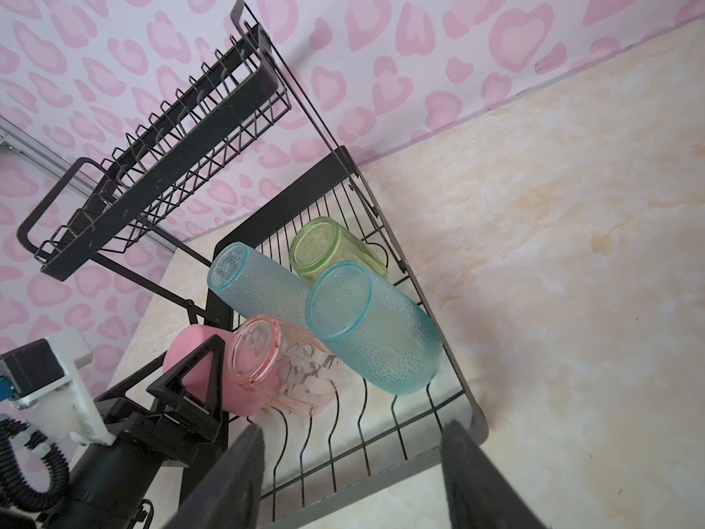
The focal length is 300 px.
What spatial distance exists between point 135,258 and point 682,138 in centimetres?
103.2

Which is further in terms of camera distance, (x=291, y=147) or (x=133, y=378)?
(x=291, y=147)

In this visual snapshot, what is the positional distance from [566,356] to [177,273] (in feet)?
2.583

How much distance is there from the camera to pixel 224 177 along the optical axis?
0.660 m

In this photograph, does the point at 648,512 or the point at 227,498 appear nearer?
the point at 227,498

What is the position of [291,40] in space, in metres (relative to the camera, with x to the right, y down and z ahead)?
(-0.088, -0.302, 0.439)

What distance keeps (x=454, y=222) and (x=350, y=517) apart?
307mm

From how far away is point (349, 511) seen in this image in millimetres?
271

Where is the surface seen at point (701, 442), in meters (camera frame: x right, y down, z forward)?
(0.216, 0.103, 0.189)

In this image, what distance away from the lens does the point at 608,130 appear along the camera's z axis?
0.327 m

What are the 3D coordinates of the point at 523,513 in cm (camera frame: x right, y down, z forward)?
(3.5, 4.7, 6.1)

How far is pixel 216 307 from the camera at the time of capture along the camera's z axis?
45.4 cm

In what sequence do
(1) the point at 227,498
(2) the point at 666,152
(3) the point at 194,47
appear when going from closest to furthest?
(1) the point at 227,498 → (2) the point at 666,152 → (3) the point at 194,47

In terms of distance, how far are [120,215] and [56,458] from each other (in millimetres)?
172

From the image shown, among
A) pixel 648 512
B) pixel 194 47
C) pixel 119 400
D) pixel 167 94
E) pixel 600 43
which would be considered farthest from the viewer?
pixel 167 94

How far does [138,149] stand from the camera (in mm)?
405

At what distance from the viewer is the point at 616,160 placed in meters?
0.307

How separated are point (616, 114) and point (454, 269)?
232mm

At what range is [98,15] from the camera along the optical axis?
446 mm

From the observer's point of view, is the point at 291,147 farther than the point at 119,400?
Yes

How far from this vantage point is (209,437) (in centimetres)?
25.4

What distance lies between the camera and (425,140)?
1.587 feet

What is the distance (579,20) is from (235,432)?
627mm
